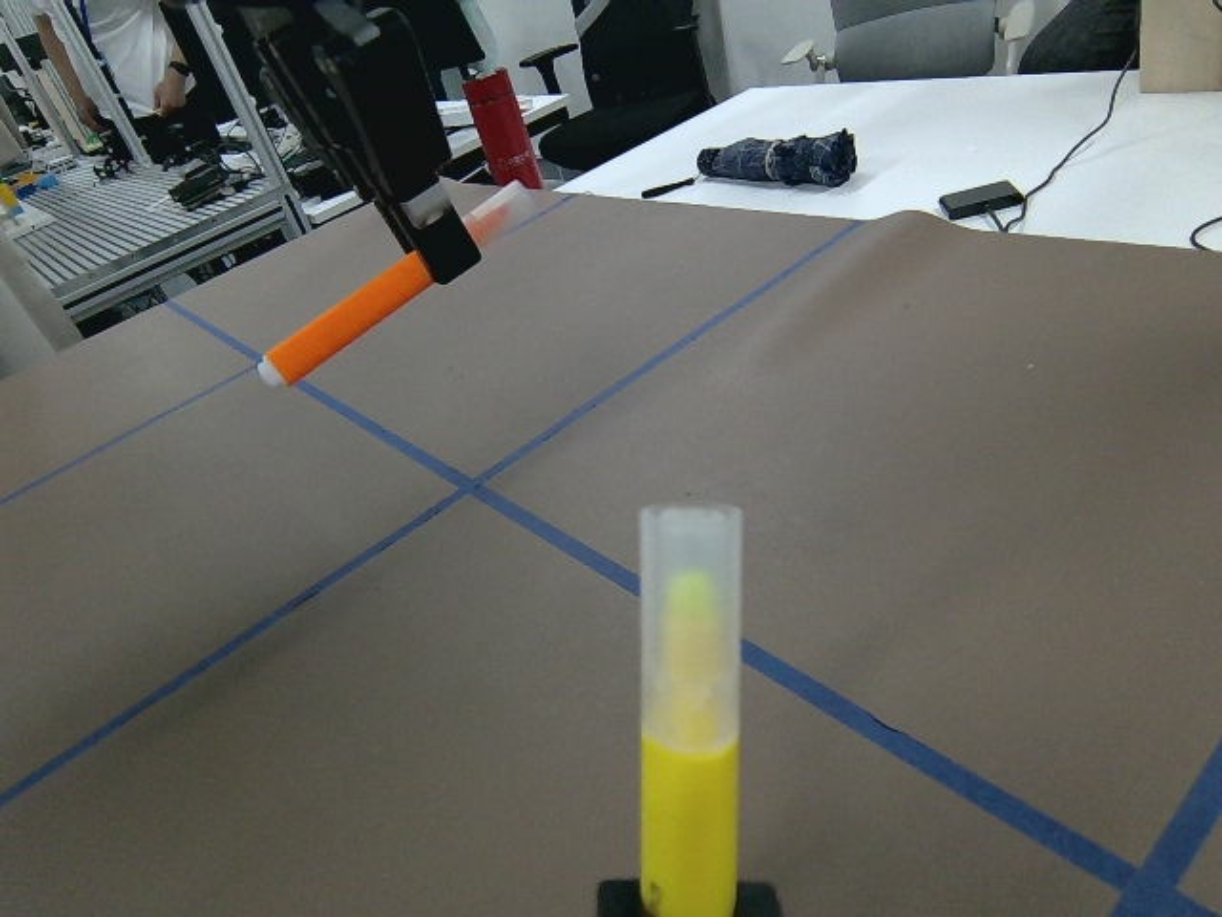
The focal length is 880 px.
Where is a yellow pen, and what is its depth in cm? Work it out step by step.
Location: (690, 543)
Edge pixels: (642, 711), (737, 711)
Apparent size = 737 - 642 = 95 px
Physical size ≈ 1.5 cm
Distance = focal length * physical size / apparent size = 880 * 1.5 / 95 = 13.9 cm
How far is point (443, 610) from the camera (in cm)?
46.3
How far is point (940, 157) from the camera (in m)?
1.08
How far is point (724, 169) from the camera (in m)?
1.23
